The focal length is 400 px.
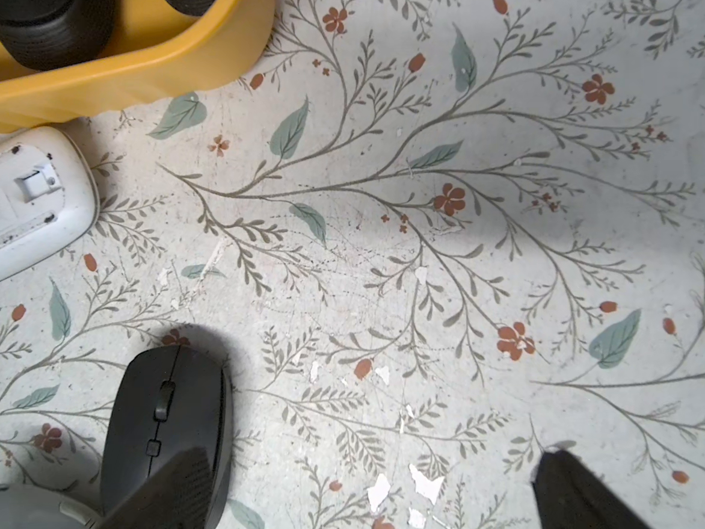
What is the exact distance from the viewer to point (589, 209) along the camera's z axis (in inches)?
7.90

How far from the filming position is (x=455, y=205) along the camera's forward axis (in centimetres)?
20.9

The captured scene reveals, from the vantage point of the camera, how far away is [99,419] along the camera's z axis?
0.780 feet

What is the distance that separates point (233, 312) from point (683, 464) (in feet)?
0.806

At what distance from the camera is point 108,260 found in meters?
0.232

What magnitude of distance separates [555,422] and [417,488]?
8.0cm

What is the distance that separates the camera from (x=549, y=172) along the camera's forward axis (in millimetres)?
202

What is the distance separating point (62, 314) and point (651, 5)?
35.0 centimetres

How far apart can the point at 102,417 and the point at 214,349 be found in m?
0.073

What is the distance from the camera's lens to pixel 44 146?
206 millimetres

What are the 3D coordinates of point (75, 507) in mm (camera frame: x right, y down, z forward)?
(-135, 111, 215)

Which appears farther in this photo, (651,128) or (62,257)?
(62,257)

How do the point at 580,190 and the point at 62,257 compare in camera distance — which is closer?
the point at 580,190

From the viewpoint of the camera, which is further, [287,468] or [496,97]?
[287,468]

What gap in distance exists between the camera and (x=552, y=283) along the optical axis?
8.08 inches

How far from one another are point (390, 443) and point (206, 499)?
0.450ft

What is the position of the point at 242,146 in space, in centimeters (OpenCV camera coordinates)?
(-5.9, -6.0, 22.0)

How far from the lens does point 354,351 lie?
0.220 m

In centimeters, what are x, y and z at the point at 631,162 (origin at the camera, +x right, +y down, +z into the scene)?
(14.4, -4.9, 19.7)

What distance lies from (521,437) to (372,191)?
144 mm

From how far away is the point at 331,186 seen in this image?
0.707 feet
